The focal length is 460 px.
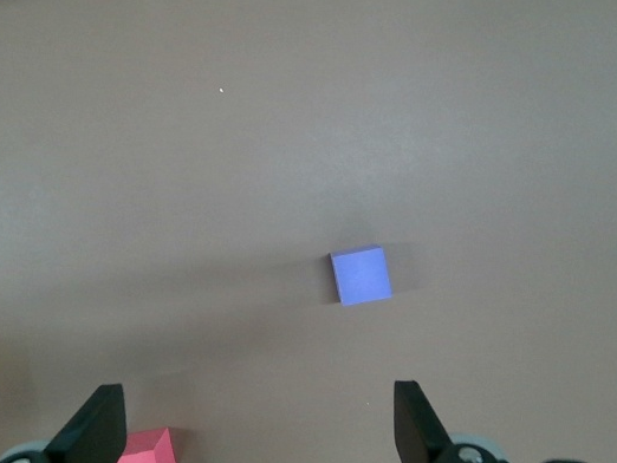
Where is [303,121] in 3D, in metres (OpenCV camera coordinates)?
(-0.008, -0.143, 0.588)

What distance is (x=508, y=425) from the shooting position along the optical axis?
24.14 inches

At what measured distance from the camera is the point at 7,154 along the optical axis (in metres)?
0.583

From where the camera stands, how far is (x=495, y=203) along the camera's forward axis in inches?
23.53

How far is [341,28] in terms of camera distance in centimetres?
58.2

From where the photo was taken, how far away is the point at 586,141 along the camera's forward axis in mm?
595

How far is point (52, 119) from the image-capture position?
582 millimetres

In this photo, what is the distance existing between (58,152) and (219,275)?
10.50 inches

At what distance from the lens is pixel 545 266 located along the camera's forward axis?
60.3cm

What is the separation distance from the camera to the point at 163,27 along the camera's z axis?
22.77 inches

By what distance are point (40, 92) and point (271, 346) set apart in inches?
17.77

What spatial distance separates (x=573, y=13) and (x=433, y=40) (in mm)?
181

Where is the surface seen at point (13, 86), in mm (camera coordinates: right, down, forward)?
(-389, -191, 579)

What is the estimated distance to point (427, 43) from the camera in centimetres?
58.5

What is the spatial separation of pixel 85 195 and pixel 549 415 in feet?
2.213

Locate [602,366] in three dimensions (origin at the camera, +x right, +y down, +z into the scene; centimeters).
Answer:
(38.3, 17.7, 61.1)

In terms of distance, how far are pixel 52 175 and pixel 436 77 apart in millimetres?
516

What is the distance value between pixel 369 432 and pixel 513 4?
58.7 cm
